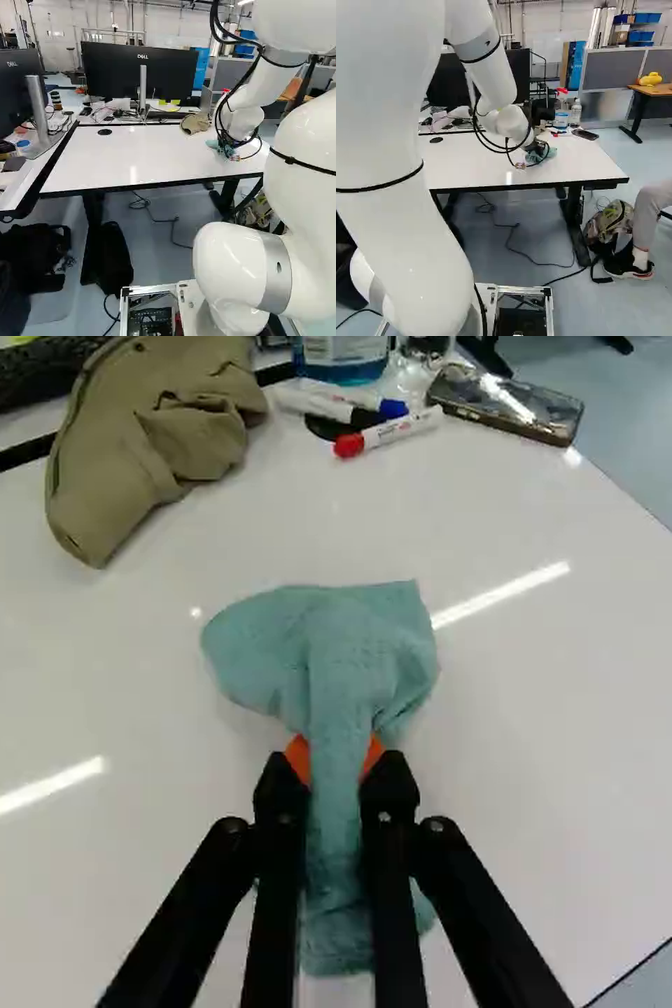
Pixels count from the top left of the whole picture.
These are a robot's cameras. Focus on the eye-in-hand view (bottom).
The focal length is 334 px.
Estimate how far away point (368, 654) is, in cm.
14.8
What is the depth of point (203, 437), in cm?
29.4
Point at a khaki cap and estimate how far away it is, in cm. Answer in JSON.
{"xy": [157, 429], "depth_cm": 29.3}
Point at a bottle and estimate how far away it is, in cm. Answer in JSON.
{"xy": [343, 354], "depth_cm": 35.0}
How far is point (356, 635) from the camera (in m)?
0.151
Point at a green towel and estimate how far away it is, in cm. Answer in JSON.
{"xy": [340, 666], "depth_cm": 14.2}
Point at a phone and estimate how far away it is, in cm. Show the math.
Pixel: (508, 406)
Opposite edges: (433, 382), (577, 424)
Size in the image = √((577 − 433)² + (424 − 382)²) = 150 px
Actual size ≈ 16.0 cm
Distance = focal length × actual size / size in the image = 334 × 16.0 / 150 = 35.6 cm
